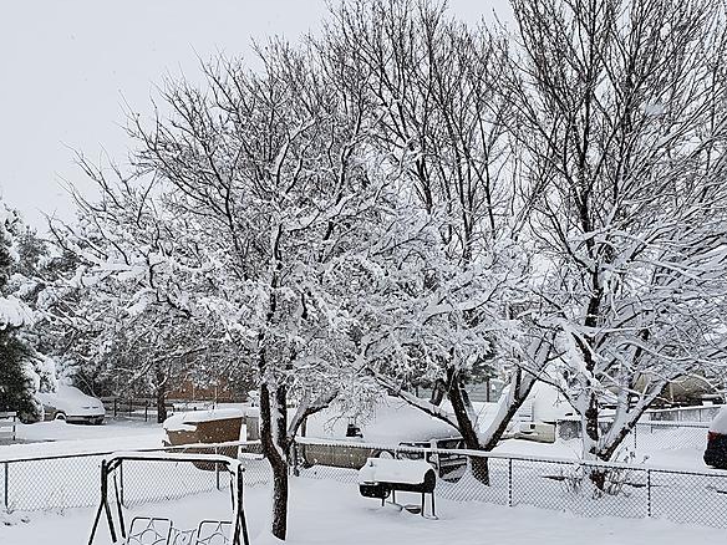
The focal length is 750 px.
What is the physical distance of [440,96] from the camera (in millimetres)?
15505

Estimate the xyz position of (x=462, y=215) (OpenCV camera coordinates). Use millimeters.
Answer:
(1962, -1118, 15320)

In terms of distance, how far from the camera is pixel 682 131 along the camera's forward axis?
45.2 ft

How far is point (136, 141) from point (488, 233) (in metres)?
6.81

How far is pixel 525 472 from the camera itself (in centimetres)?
1383

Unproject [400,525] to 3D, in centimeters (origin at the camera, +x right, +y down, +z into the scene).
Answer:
(59, 404, 1179)

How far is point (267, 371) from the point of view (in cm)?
1010

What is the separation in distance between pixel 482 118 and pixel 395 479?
749cm

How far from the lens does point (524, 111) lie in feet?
48.3

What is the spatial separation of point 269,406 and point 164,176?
405 cm

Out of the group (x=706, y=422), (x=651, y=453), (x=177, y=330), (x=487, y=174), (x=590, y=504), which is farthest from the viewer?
(x=706, y=422)

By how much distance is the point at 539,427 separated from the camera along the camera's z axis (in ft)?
76.2

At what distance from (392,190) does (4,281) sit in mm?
19061

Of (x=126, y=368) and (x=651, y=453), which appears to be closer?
(x=651, y=453)

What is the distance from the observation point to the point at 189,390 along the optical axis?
44.8 metres

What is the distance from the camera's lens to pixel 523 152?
1565cm

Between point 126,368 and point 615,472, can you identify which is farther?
point 126,368

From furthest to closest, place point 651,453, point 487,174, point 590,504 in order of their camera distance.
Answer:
point 651,453 > point 487,174 > point 590,504

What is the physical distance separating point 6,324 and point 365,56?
17127mm

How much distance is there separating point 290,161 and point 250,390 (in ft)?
21.6

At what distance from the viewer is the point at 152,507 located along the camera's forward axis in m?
13.0

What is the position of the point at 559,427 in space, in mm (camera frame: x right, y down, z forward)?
(5984, 4754, 23139)

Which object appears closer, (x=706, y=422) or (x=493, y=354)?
(x=493, y=354)
